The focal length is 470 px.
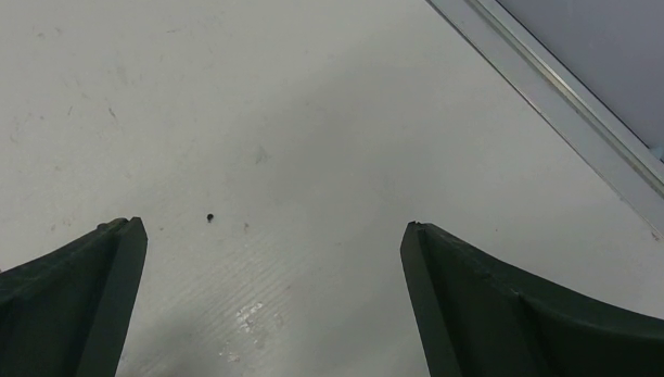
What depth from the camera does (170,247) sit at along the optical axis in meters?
0.337

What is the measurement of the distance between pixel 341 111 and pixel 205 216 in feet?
0.425

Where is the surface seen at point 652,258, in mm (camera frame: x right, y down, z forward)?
(209, 45, 333)

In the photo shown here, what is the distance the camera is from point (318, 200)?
34.4 cm

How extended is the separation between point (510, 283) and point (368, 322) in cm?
23.8

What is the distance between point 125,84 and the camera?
371mm

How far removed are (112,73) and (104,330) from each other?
0.317 metres

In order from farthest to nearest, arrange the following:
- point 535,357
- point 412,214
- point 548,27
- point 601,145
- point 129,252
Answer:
point 548,27, point 601,145, point 412,214, point 129,252, point 535,357

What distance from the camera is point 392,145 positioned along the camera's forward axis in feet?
1.162

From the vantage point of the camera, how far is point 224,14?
15.18 inches

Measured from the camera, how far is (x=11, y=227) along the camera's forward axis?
0.342m

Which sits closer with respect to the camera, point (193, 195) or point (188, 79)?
point (193, 195)

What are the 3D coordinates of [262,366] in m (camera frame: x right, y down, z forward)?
(-0.048, 0.119, 0.316)

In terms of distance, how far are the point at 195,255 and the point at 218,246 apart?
1.8cm

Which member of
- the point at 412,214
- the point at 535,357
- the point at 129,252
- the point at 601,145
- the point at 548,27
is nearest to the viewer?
the point at 535,357

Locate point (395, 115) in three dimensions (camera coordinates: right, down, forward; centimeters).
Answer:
(4.7, -5.5, 36.0)

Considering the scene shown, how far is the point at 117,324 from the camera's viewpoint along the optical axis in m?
0.125

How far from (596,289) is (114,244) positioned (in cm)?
31.3

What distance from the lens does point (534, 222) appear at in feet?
1.113

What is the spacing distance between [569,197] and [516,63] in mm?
110

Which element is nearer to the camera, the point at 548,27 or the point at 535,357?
the point at 535,357

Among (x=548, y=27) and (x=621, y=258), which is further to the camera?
(x=548, y=27)

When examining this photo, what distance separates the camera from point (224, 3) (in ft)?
1.273
